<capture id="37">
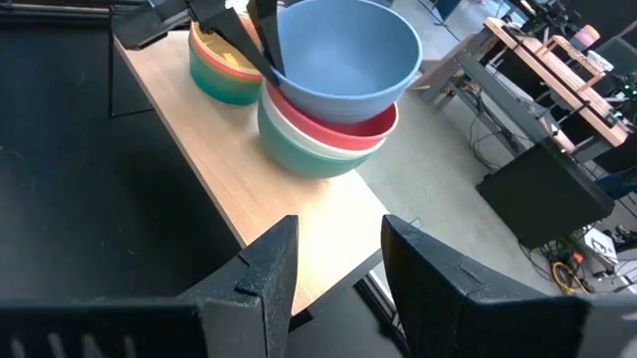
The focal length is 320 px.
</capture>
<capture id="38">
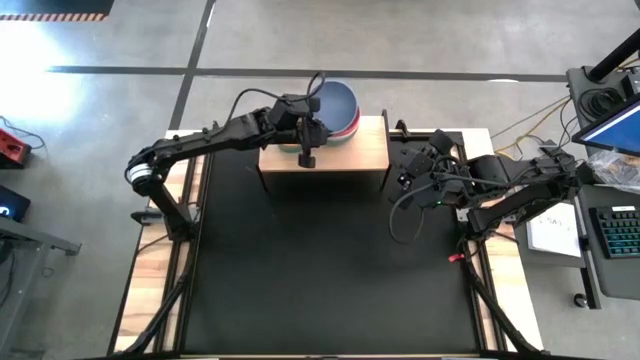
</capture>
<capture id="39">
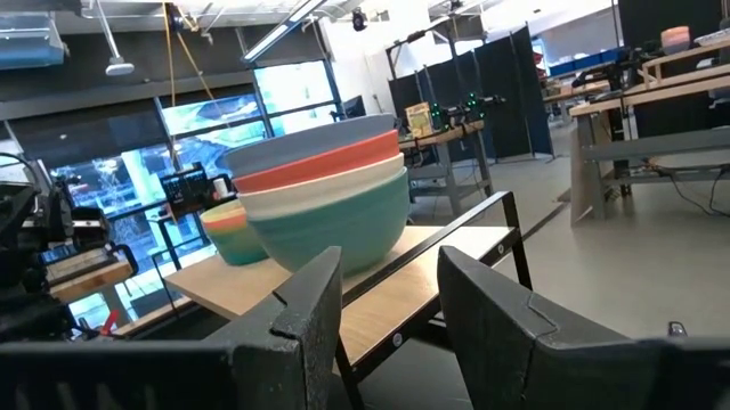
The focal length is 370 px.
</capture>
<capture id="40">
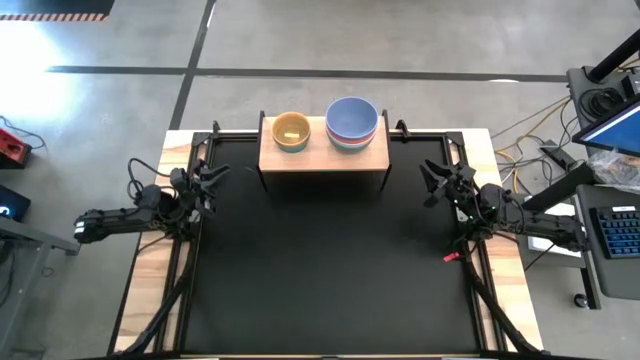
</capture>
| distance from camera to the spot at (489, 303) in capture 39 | 75 mm. |
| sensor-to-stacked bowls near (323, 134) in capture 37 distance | 299 mm. |
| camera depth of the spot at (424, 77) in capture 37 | 3102 mm. |
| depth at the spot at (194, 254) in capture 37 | 430 mm. |
